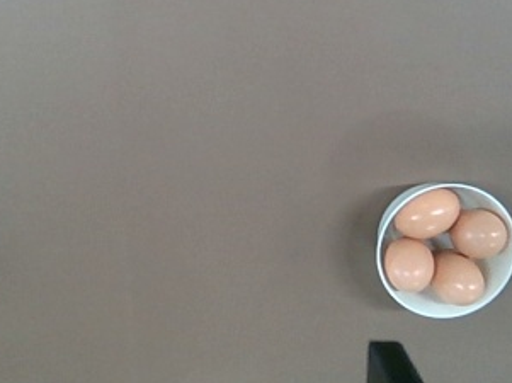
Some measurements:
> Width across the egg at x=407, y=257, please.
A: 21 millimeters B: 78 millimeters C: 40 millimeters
C: 40 millimeters
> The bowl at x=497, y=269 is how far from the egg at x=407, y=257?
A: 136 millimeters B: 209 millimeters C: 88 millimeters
C: 88 millimeters
